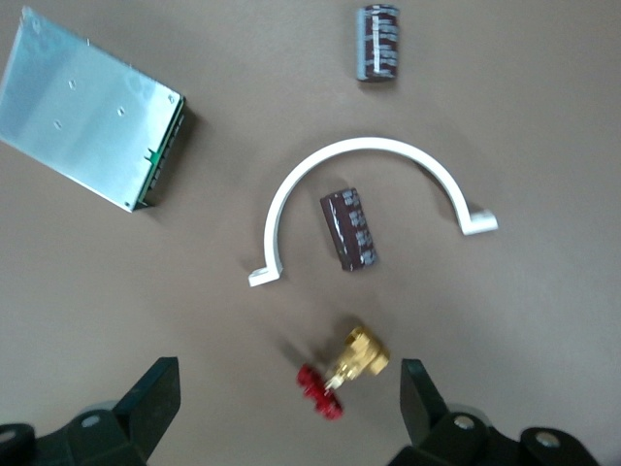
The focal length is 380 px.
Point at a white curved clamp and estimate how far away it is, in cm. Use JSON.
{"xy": [477, 222], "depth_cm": 28.0}
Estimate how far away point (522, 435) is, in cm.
9.8
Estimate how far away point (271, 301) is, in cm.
33.4
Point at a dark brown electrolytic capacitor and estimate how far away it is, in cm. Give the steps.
Location: (342, 206)
Edges: (337, 192), (362, 267)
Apparent size = sqrt((362 - 337)^2 + (267 - 192)^2) = 79 px
Actual size ≈ 6.0 cm
Depth = focal length * actual size / apparent size = 380 * 6.0 / 79 = 28.9 cm
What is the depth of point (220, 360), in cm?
35.1
